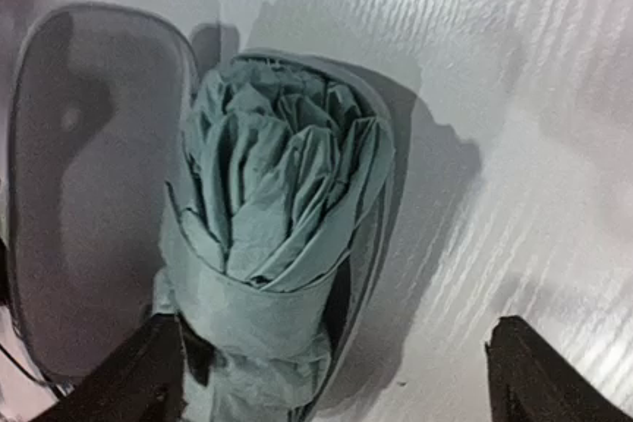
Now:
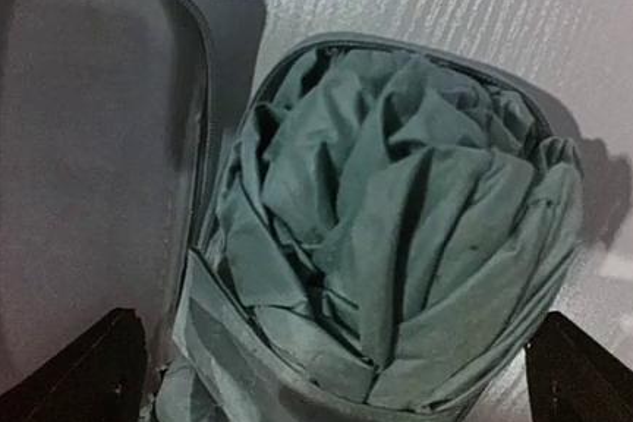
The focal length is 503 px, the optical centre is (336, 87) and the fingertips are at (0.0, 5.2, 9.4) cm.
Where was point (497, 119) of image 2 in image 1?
[309, 100]
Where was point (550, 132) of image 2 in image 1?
[373, 113]
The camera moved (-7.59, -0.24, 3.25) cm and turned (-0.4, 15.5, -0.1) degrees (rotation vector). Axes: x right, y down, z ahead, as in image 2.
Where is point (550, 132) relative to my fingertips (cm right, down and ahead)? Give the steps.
Same point in image 1: (373, 113)
Lens distortion: noticeable, but triangulation still works here
With the camera's turn undone = (373, 113) rotated by (0.4, -15.5, 0.1) degrees = (236, 110)
Shift in x = 236 - 550 = -314 px
Pixels from centre = 236 - 336 = -100 px
Depth = (focal length * move right - pixels from centre * move ahead) / shift = (503 * (-7.59) - (-100) * 3.25) / (-314) = (-3817.77 - (-325)) / (-314) = -3492.77 / (-314) = 11.1 cm
Right of the camera: about 5.0 cm
Down from the camera: about 1.1 cm
From the fingertips = (right, down, depth) - fingertips = (5.0, 1.1, 11.1) - (0.0, 5.2, 9.4) = (5.0, -4.1, 1.7) cm
If I closed now, would that point be between the fingertips? no
